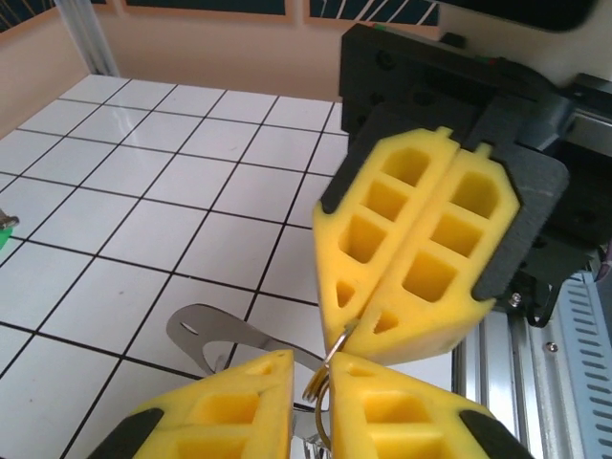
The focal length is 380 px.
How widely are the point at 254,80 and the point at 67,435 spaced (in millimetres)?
630

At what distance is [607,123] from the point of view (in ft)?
0.33

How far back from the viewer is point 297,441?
304 millimetres

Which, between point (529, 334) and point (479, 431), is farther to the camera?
point (529, 334)

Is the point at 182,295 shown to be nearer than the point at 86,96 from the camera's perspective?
Yes

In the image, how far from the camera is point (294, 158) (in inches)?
21.63

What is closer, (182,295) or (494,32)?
(494,32)

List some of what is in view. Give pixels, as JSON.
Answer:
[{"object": "keyring", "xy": [316, 383]}]

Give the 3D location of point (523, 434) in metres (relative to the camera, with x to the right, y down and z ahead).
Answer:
(0.178, 0.165, 0.304)

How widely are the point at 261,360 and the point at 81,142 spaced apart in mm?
633

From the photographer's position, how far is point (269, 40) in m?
0.67

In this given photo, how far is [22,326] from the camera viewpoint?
0.38m

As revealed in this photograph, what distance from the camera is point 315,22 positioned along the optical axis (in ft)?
2.06

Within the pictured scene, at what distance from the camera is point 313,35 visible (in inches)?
25.33

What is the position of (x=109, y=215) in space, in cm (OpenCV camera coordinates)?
(-24.9, -2.0, 48.1)

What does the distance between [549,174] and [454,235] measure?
2.7cm

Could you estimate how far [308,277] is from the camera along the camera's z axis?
1.344 feet
